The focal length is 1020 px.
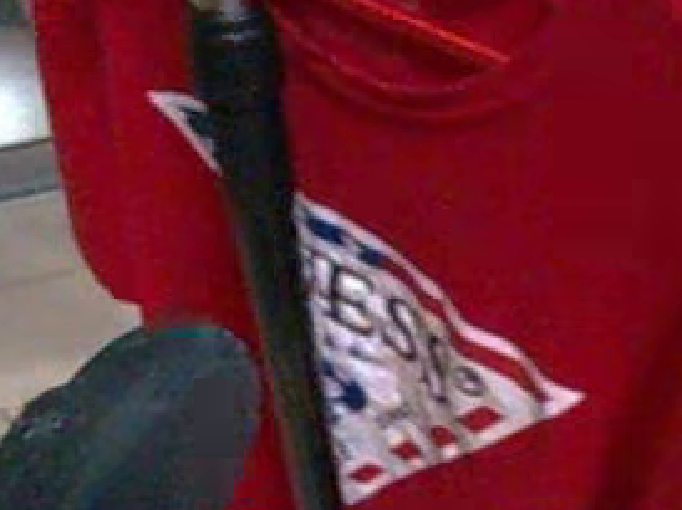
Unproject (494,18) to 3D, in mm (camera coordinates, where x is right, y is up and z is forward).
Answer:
(47, 72, 311)

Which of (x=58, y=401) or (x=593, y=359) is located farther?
(x=593, y=359)

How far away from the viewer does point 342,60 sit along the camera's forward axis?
1.148ft

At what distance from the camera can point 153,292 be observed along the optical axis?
0.486 meters

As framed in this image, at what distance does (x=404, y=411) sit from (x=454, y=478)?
0.041 metres

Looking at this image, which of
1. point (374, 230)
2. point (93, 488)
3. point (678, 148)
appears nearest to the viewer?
point (93, 488)

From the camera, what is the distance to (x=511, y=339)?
384 mm

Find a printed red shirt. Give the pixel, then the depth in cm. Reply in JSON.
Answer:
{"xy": [499, 374], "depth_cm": 40.1}

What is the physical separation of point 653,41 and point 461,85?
70 millimetres

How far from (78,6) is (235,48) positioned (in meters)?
0.106

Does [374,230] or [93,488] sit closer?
[93,488]

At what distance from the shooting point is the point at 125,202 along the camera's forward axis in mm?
468

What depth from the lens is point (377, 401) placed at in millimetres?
464

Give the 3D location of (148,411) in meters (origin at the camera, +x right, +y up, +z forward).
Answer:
(-0.015, -0.012, 0.081)

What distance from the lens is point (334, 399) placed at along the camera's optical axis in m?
0.476

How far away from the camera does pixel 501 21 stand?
310 millimetres

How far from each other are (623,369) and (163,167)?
0.209 meters

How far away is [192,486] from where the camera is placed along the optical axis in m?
0.087
